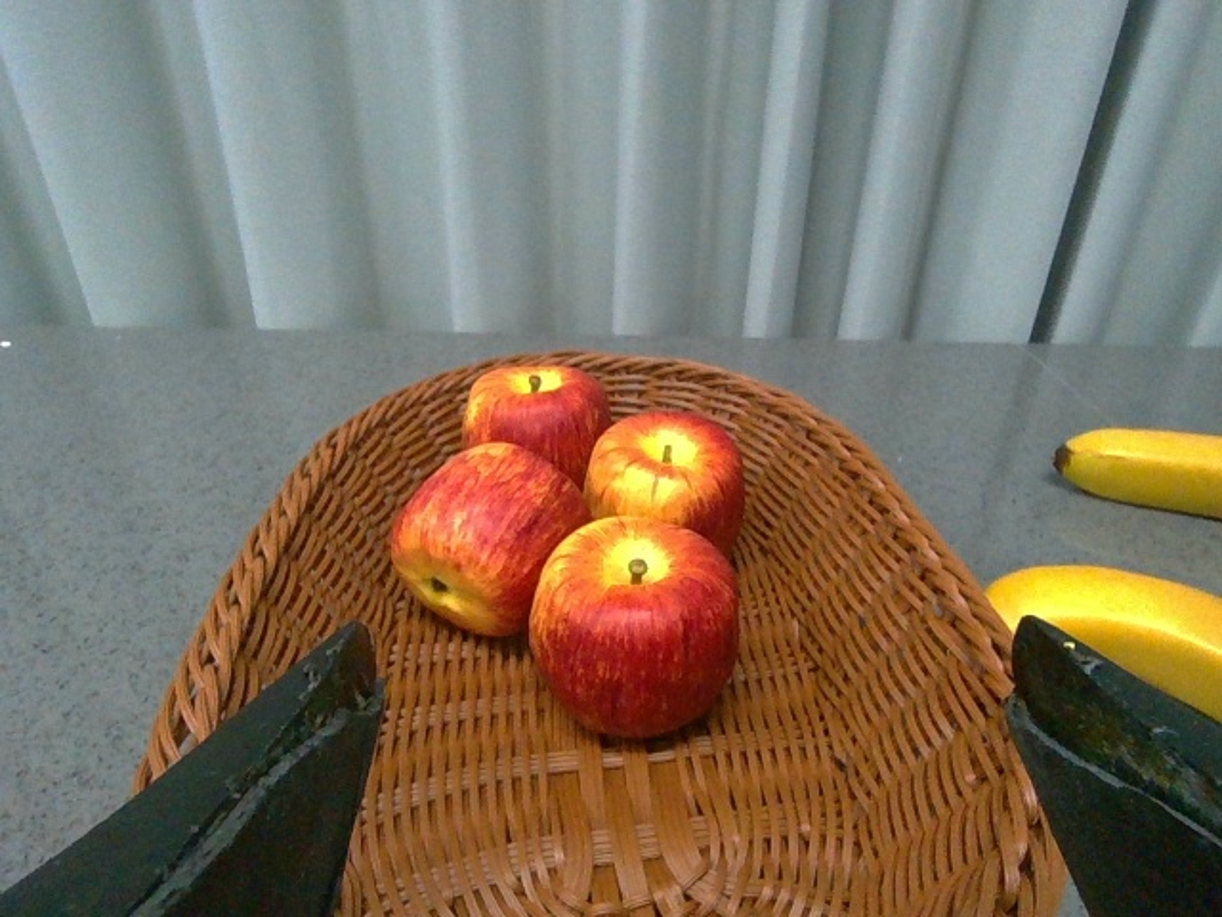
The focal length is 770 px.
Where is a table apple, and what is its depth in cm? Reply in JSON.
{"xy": [634, 616], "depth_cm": 22.6}
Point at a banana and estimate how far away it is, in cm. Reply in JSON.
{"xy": [1165, 469], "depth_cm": 39.4}
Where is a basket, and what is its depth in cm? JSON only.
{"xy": [850, 782], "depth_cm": 23.9}
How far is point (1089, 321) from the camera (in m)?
0.640
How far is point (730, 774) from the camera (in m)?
0.244
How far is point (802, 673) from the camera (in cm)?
28.4
